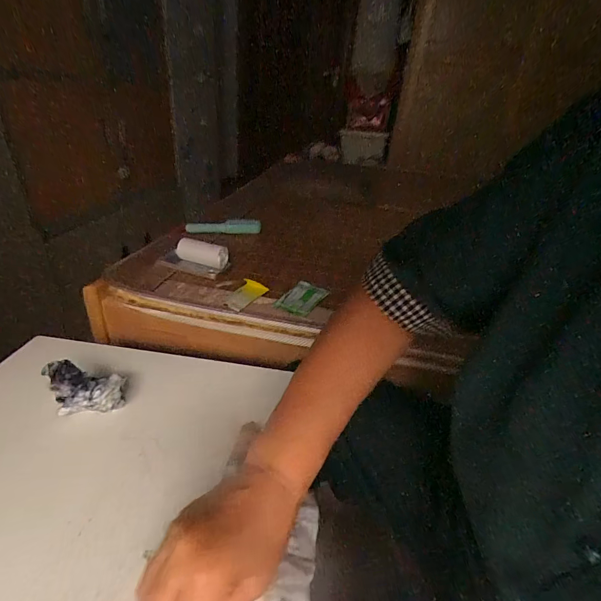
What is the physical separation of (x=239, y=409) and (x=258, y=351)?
0.678ft

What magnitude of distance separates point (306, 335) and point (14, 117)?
51.2cm

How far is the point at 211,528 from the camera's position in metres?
0.23

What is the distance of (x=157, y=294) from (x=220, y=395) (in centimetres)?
27.0

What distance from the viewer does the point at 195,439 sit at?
39.1cm

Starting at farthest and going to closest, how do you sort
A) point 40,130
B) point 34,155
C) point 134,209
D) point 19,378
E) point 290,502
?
point 134,209, point 34,155, point 40,130, point 19,378, point 290,502

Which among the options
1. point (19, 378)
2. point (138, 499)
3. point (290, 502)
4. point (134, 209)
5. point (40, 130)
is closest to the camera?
point (290, 502)

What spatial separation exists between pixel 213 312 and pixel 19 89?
382 millimetres

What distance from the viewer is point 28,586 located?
0.882 ft

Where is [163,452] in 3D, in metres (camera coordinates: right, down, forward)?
(-0.145, 0.161, 0.372)

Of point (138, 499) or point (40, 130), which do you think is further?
point (40, 130)

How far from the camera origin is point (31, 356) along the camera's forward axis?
441 mm

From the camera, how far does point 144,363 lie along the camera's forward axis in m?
0.47

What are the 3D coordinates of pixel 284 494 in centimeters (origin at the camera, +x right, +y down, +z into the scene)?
(-1.1, 14.1, 25.6)

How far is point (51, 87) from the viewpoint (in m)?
0.41

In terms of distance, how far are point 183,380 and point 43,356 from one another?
17.8 centimetres

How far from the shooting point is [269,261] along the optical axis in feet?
2.41

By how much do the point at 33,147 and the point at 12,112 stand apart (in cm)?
6.4

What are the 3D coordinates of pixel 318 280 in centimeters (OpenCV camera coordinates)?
(4.0, -4.5, 77.6)

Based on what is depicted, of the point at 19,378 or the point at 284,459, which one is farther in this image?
the point at 19,378

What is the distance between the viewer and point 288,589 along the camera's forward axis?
26.8 cm

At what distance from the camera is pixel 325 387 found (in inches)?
11.61

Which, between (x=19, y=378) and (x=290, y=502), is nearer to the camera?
(x=290, y=502)
